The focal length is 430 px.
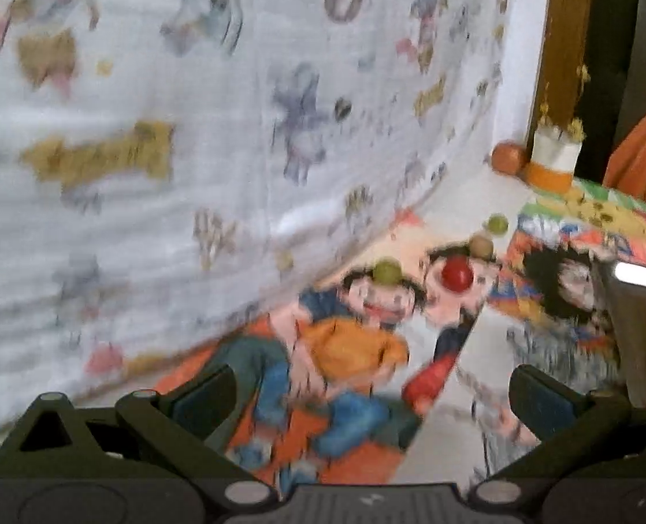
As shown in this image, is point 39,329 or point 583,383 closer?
point 39,329

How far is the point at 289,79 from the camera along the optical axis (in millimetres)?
232

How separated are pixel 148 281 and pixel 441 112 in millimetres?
343

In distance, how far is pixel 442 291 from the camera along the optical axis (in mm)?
389

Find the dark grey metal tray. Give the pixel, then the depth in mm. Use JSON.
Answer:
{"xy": [634, 326], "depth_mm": 338}

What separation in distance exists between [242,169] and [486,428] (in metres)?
0.215

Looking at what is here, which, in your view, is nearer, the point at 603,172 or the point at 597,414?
the point at 597,414

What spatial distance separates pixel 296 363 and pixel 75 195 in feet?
0.615

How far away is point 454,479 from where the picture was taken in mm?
209

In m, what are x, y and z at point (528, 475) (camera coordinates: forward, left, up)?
(0.060, -0.034, -0.037)

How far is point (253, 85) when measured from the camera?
21.4 cm

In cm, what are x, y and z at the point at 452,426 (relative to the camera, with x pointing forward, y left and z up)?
(24.6, -7.9, -10.4)

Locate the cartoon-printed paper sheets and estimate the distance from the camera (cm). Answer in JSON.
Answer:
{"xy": [334, 355], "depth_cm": 30.4}

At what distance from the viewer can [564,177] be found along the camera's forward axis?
24.60 inches

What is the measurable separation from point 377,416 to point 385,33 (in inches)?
10.55

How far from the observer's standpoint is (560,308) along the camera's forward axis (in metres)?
0.366

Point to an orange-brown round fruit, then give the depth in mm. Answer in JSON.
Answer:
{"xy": [507, 158], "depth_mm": 693}

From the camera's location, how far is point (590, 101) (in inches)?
31.29

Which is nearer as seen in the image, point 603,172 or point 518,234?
point 518,234

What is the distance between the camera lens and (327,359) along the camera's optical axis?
0.301 metres
